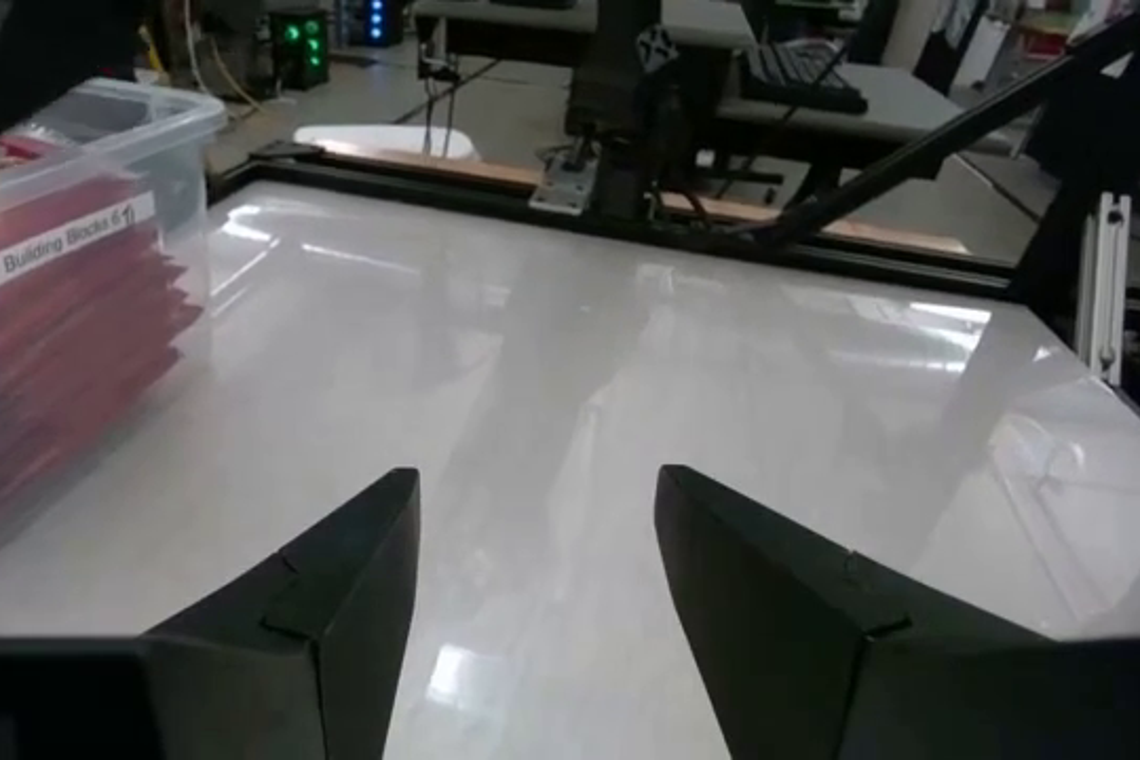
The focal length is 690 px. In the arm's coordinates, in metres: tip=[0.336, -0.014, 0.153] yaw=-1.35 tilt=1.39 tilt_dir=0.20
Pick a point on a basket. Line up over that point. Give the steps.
Basket: pixel (49, 233)
Going straight down, the gripper lands: below the picture
Gap right in the picture ≈ -0.177 m
Gap up in the picture ≈ 0.176 m
Picture right, in the arm's axes = (cos(yaw), sin(yaw)) = (cos(-1.35), sin(-1.35)) = (0.219, -0.976)
Picture up, in the arm's axes = (-sin(yaw), cos(yaw)) = (0.976, 0.219)
Move = gap right · picture right + gap up · picture up = -0.177 · (0.219, -0.976) + 0.176 · (0.976, 0.219) = (0.133, 0.211) m
Target = tip + move = (0.336, -0.014) + (0.133, 0.211) = (0.469, 0.197) m
Length of the move = √(0.133² + 0.211²) = 0.249 m
Lined up already (within 0.02 m)? 0.249 ≥ 0.02, so no
